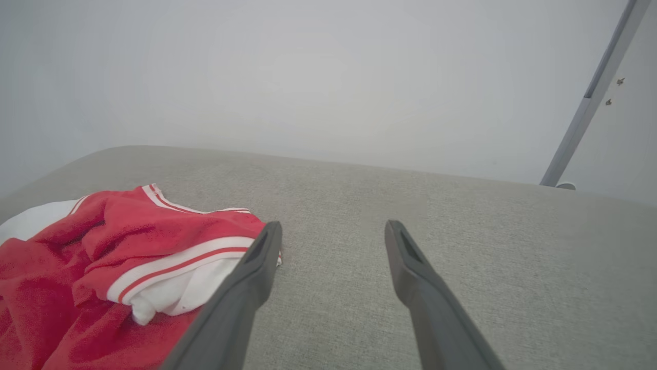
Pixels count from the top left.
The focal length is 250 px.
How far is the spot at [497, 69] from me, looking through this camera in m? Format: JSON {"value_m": 0.437}
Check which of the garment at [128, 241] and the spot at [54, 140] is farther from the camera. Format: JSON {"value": "spot at [54, 140]"}
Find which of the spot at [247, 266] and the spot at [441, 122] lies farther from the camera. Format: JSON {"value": "spot at [441, 122]"}
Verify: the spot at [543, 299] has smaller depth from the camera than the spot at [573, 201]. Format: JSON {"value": true}
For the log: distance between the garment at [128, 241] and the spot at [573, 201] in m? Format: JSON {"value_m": 0.503}
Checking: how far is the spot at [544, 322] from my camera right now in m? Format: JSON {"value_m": 0.195}
